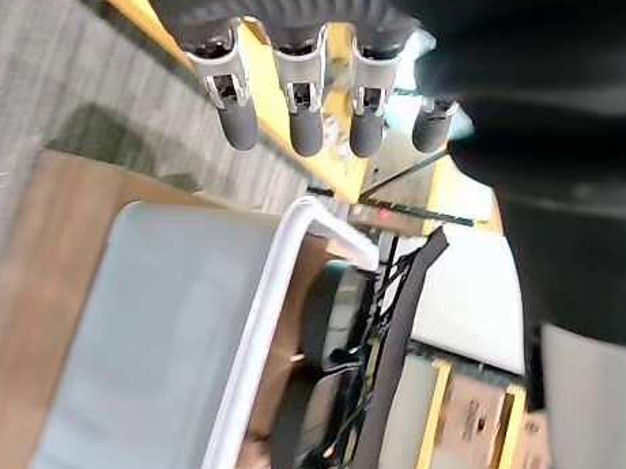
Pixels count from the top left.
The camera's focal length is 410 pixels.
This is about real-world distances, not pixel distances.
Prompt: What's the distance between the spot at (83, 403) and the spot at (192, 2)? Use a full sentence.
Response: The distance separating the spot at (83, 403) and the spot at (192, 2) is roughly 23.6 in.

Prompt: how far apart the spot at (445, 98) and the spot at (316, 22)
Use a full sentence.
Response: distance from the spot at (445, 98) to the spot at (316, 22) is roughly 1.7 in

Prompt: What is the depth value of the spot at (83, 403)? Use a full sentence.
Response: The camera is separated from the spot at (83, 403) by 21.9 in.

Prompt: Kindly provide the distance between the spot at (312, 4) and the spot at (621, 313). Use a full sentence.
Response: From the spot at (312, 4) to the spot at (621, 313) it is 2.9 in.

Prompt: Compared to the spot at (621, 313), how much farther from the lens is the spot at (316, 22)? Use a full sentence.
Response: The spot at (316, 22) is farther from the camera than the spot at (621, 313) by 1.7 in.

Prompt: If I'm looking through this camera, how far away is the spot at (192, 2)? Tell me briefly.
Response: The camera depth at the spot at (192, 2) is 3.3 in.

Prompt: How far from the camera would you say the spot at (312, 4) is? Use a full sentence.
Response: The spot at (312, 4) lies at roughly 3.1 in from the camera.

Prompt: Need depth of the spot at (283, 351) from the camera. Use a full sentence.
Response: From the viewpoint of this photo, the spot at (283, 351) is 18.9 in away.

